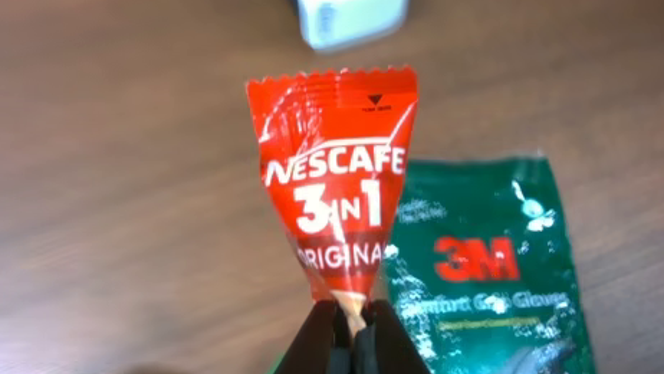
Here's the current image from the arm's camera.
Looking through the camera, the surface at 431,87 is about 15.9 in away.
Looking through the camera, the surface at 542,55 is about 16.7 in away.
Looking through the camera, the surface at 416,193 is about 13.6 in away.
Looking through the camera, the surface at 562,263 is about 13.0 in away.
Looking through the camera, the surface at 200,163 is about 14.3 in away.
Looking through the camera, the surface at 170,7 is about 16.6 in away.
